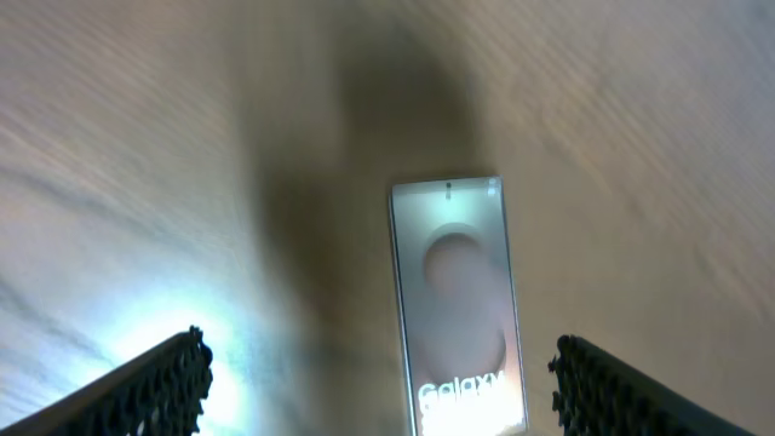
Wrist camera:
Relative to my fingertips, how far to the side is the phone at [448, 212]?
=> right 3.7 centimetres
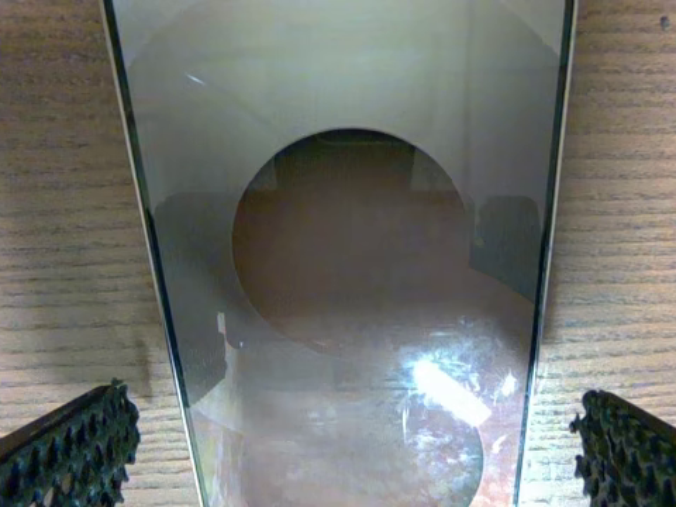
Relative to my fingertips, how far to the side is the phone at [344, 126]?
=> left 0.3 centimetres
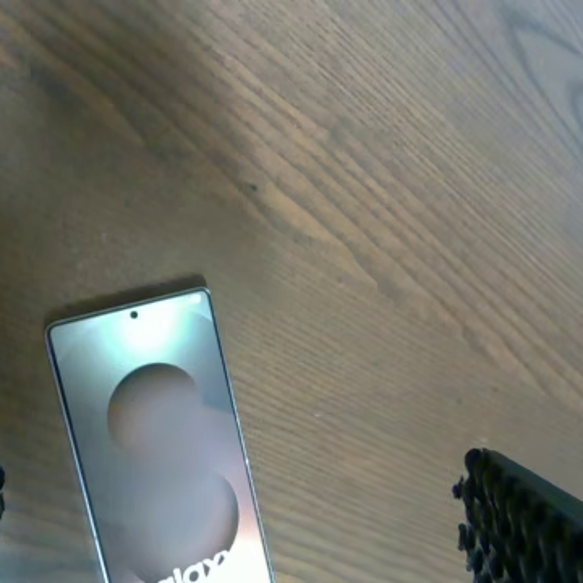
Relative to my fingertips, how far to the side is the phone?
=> left 4.1 centimetres
